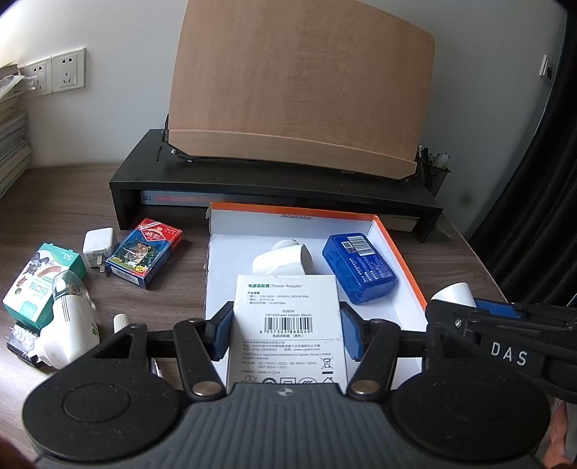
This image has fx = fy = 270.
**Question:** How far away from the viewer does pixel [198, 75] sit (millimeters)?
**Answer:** About 288mm.

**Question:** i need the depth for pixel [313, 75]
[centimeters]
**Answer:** Somewhere near 31.7cm.

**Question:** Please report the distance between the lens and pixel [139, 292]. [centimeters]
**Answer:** 26.0cm from the camera.

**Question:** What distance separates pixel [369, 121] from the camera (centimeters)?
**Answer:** It's roughly 36.2cm from the lens.

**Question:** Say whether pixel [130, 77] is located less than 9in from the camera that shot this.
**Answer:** Nope

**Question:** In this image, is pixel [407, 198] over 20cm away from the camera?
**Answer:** Yep

